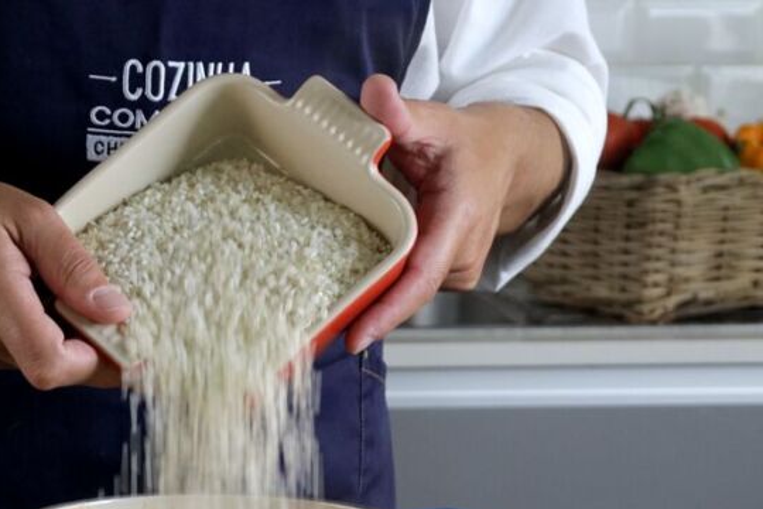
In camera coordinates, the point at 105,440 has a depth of 1.76 m.
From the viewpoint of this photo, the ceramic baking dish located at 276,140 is 1.63 m away.
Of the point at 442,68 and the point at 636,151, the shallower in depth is the point at 442,68.
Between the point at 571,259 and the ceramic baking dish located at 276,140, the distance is 0.98 m.
